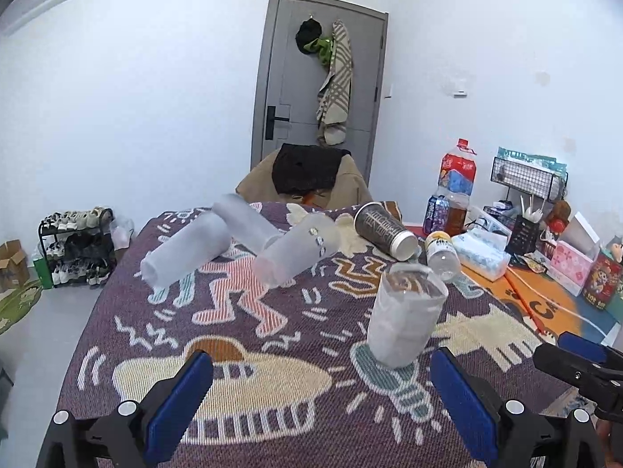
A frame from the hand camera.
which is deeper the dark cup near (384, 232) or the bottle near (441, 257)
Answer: dark cup
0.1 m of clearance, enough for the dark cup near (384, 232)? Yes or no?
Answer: Yes.
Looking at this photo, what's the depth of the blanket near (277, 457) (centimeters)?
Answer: 18.8
